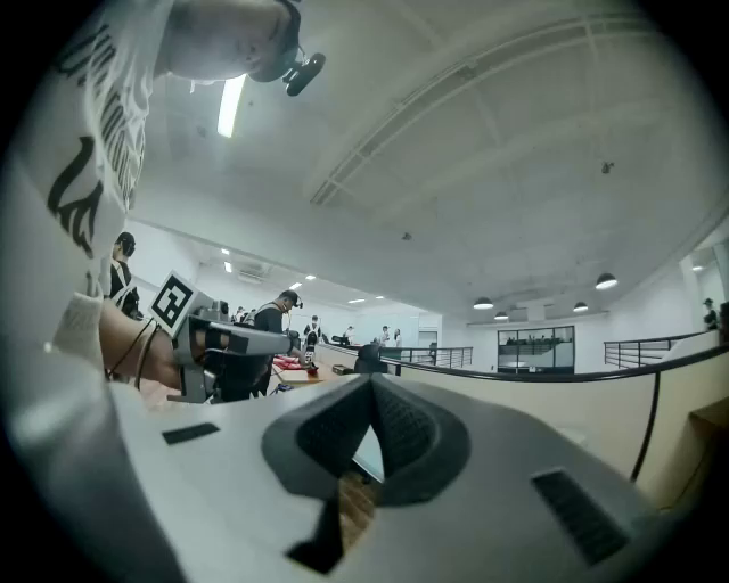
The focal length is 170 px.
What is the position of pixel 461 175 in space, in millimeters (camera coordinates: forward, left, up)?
(2181, -1397, 1731)

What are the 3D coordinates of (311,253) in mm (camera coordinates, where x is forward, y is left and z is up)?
(2839, 1035, 601)

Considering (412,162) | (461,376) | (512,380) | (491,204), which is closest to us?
(512,380)

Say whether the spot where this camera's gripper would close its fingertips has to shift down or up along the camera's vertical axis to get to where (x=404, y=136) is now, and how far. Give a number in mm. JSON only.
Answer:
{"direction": "up", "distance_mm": 2024}

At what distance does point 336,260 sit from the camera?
3.154 metres

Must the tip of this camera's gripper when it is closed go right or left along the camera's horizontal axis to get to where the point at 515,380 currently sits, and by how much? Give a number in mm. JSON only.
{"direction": "right", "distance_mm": 870}

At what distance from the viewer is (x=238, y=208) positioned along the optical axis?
210.4 centimetres

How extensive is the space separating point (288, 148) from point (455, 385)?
332.8 centimetres

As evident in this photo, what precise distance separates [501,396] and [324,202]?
3.358 meters

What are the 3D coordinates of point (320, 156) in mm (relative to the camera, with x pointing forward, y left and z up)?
(2043, 725, 1884)

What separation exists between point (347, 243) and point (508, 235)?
3.570 meters

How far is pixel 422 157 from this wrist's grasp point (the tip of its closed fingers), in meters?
2.809

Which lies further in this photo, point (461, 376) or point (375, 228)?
point (375, 228)

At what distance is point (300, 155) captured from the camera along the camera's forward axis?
6.619 feet

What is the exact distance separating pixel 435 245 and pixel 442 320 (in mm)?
3209

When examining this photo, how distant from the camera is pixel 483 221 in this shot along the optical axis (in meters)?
3.000

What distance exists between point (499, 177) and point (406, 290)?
10.149 ft

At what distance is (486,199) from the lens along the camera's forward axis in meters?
2.500

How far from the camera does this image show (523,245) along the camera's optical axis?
10.851 feet

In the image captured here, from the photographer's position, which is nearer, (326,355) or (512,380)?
(512,380)

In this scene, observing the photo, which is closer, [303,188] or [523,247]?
[303,188]

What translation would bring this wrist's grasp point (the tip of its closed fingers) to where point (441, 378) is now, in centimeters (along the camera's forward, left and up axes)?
(101.9, -52.4, -61.7)

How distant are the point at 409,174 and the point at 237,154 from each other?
109.07 inches

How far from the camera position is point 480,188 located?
2.325m

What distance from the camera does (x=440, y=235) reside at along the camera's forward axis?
364.2 cm

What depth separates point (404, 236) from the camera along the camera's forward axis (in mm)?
2745

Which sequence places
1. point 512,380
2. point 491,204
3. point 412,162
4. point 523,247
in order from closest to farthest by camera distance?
point 512,380 → point 412,162 → point 491,204 → point 523,247
